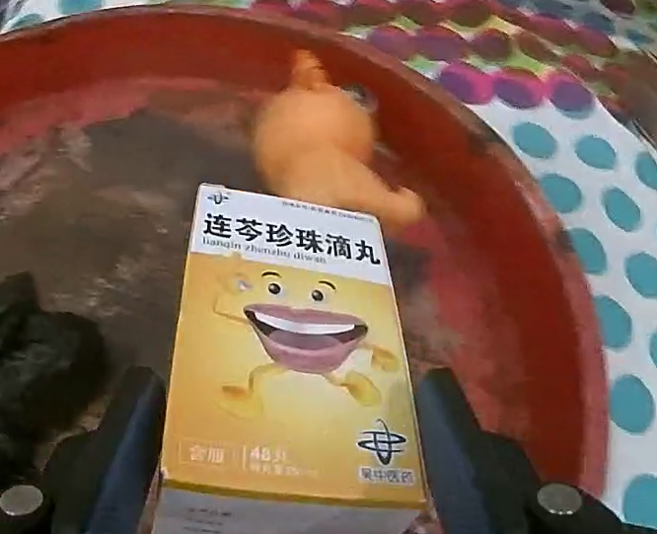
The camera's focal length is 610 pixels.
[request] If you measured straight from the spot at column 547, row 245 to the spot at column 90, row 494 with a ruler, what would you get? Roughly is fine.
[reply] 174 mm
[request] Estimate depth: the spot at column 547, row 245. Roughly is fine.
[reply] 205 mm
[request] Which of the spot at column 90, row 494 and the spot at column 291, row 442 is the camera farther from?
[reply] the spot at column 291, row 442
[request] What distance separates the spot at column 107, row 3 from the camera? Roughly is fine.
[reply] 292 mm
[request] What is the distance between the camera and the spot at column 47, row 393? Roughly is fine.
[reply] 171 mm
